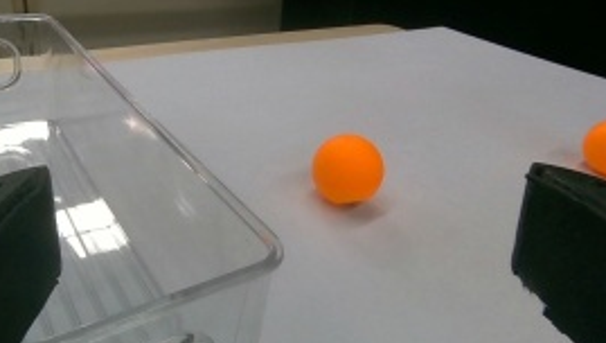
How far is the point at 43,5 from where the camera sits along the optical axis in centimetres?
133.9

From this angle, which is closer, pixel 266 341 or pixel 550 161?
pixel 266 341

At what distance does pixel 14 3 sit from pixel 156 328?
4.924 ft

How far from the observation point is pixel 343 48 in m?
0.57

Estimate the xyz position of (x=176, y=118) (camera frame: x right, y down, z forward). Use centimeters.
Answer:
(-9.4, -3.9, 35.2)

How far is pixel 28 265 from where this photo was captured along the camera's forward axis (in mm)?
73

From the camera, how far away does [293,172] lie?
313 millimetres

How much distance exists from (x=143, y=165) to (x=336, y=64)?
0.36 metres

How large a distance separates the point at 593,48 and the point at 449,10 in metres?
0.35

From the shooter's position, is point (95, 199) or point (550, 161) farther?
point (550, 161)

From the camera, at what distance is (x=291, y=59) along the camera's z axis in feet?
1.67

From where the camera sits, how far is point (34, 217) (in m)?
0.07

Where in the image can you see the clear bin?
(107, 274)

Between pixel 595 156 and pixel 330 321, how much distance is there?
10.15 inches

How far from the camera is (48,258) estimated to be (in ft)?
0.26

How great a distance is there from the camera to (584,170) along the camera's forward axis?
1.254ft

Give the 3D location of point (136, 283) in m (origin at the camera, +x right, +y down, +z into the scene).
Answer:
(-0.072, 0.048, 0.205)

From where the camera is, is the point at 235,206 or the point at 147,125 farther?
the point at 147,125
